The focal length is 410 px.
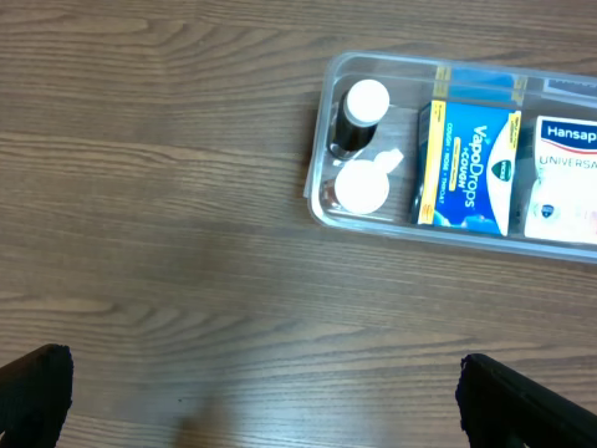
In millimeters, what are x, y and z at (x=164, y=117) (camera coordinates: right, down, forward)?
(-133, -106, 391)

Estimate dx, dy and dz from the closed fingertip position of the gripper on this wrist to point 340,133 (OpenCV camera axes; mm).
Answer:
(42, -106, 233)

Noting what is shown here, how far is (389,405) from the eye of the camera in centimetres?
41.4

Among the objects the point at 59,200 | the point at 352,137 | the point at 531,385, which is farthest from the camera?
the point at 59,200

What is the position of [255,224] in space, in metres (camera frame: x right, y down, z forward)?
(-0.043, 0.001, 0.400)

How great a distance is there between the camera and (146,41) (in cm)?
38.8

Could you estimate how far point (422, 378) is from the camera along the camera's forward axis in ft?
1.363

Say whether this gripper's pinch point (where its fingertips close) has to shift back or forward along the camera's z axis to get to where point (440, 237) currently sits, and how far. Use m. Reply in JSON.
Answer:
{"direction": "forward", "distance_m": 0.235}

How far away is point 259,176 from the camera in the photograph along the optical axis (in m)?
0.399

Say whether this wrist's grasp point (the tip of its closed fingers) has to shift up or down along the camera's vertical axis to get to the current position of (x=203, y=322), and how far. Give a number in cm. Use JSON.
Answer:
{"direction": "down", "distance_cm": 6.5}

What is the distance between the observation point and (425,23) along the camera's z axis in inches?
15.99

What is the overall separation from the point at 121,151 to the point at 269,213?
160 mm

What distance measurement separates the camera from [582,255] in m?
0.345

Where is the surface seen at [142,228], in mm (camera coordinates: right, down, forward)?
(-157, 4, 392)

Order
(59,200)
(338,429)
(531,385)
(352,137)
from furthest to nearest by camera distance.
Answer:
(338,429) > (59,200) > (352,137) > (531,385)

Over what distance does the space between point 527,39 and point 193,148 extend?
345mm

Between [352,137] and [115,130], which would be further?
[115,130]

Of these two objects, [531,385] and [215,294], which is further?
[215,294]

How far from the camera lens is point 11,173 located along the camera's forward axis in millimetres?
382

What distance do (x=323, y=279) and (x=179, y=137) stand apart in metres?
0.201

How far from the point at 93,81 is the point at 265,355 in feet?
1.061

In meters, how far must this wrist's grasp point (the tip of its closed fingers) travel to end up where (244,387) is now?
0.338

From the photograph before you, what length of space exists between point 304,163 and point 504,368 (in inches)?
13.00

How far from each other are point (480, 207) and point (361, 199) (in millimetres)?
162

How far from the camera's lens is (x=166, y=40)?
1.277 feet

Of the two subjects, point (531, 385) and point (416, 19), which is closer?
point (531, 385)

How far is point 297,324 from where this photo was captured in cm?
40.6
